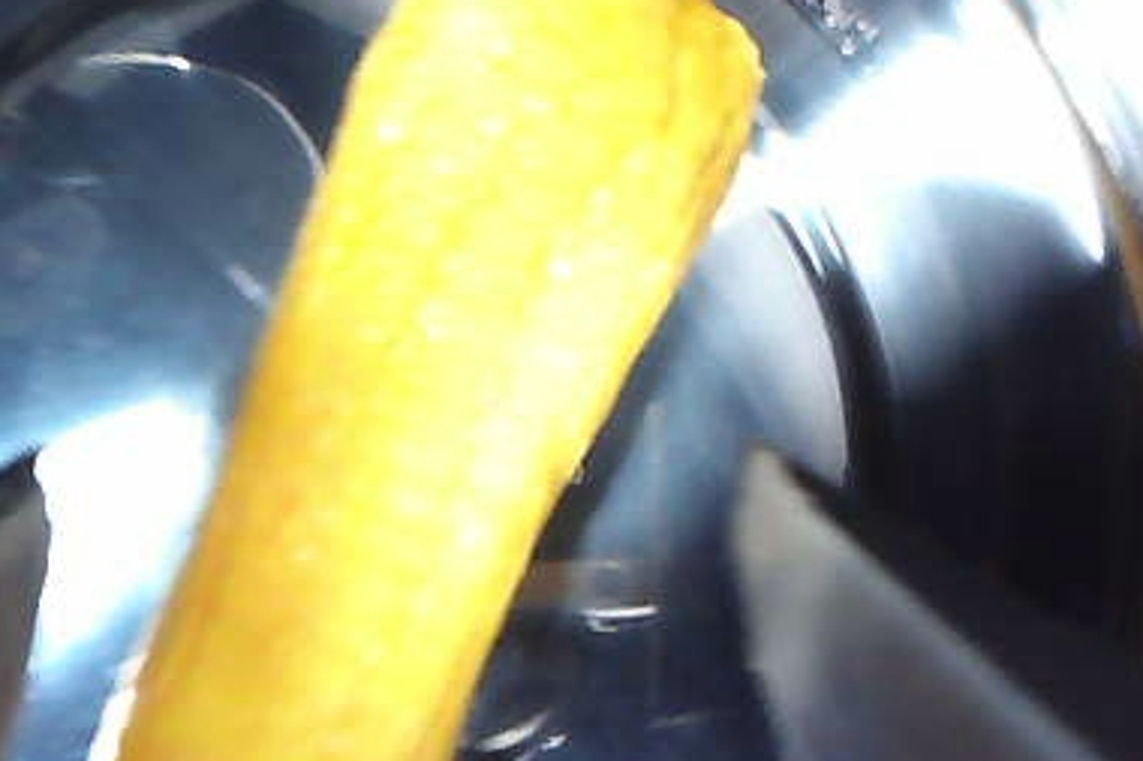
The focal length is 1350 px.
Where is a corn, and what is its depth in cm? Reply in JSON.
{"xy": [425, 461], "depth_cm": 12.2}
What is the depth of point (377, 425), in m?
0.122
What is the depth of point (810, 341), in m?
0.167
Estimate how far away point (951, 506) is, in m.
0.156
